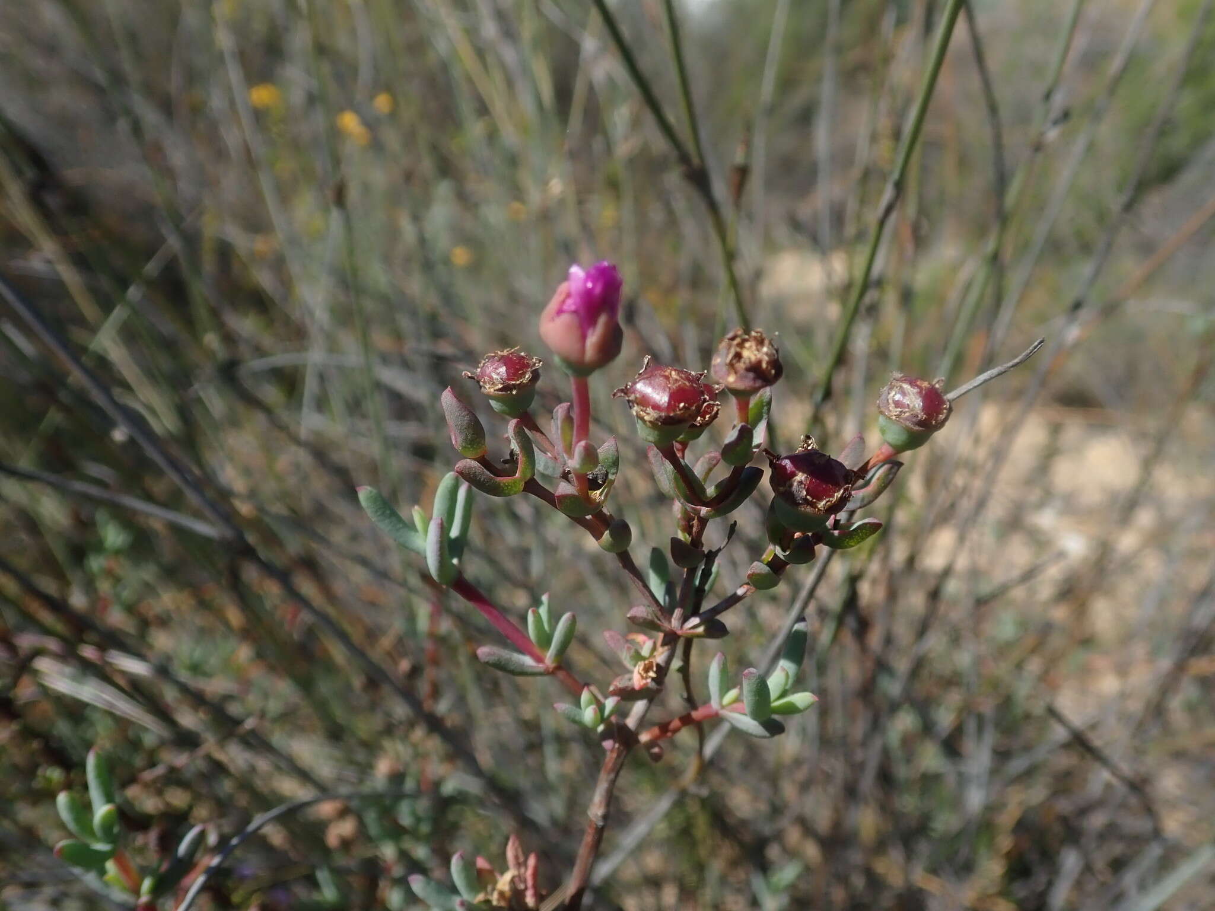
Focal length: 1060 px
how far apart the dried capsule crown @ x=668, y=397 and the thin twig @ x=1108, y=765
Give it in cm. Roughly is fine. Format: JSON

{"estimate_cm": 12}

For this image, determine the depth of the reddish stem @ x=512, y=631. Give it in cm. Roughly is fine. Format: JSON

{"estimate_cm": 10}

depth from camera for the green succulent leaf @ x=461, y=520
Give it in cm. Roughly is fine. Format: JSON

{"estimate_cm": 10}

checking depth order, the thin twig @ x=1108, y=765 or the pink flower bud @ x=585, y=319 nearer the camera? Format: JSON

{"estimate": "pink flower bud"}

